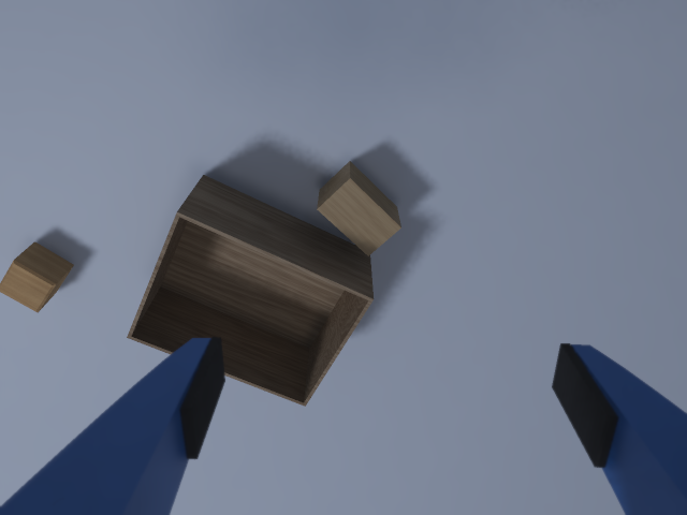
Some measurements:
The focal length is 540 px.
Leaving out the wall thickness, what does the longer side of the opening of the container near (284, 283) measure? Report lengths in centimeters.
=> 11.0
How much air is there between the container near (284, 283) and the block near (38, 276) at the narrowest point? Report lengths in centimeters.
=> 5.4
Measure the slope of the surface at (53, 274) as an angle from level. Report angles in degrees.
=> 90
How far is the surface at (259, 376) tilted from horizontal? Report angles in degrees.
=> 90
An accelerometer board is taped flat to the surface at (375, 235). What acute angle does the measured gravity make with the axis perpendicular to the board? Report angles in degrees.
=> 0
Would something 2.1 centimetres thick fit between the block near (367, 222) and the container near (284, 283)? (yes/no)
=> no
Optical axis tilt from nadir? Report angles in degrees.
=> 28
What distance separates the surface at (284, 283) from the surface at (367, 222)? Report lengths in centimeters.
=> 8.3
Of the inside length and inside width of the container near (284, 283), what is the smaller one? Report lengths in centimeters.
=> 8.4
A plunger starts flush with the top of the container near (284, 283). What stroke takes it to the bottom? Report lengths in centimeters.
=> 5.5
